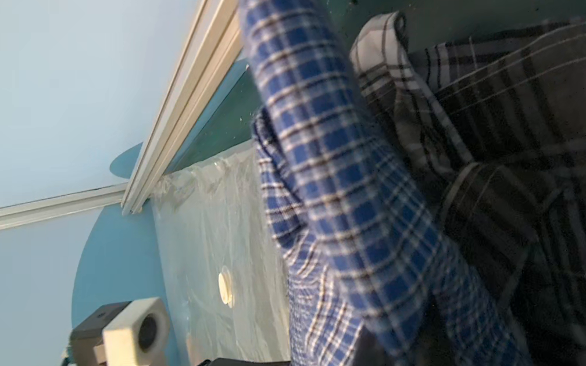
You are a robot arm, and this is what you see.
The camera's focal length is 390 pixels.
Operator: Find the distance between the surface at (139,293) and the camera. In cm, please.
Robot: About 105.9 centimeters from the camera.
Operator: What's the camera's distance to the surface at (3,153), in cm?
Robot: It's roughly 62.6 centimeters from the lens.
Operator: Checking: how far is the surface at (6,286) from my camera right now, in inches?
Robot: Estimated at 38.3 inches.
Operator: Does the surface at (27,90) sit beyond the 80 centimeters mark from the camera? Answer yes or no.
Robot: No.
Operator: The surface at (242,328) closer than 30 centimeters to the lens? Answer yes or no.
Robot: No.
